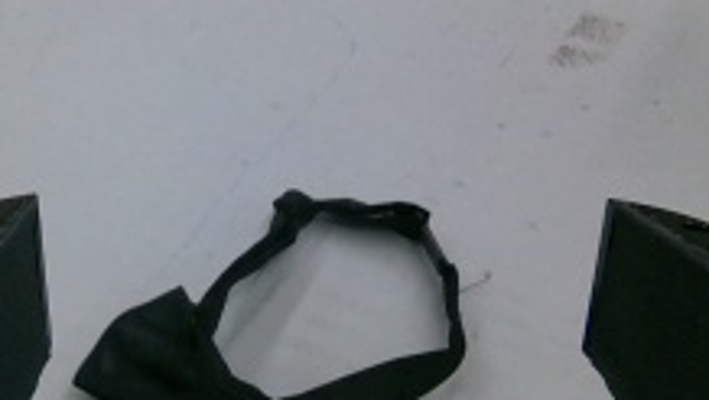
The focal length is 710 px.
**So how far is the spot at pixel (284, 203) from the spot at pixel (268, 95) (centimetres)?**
Measured point to point, the spot at pixel (284, 203) and the spot at pixel (268, 95) are 7.8 cm apart.

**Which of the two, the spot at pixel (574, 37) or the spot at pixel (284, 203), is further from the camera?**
Of the pair the spot at pixel (574, 37) and the spot at pixel (284, 203), the one farther out is the spot at pixel (574, 37).

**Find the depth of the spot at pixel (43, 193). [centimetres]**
Seen from the camera, the spot at pixel (43, 193) lies at a depth of 27.0 cm.

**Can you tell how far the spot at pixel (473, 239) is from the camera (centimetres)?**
In this image, the depth of the spot at pixel (473, 239) is roughly 27.7 cm.

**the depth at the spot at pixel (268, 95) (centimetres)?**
The depth of the spot at pixel (268, 95) is 32.1 cm.

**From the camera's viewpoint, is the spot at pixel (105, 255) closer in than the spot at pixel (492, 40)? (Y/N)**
Y

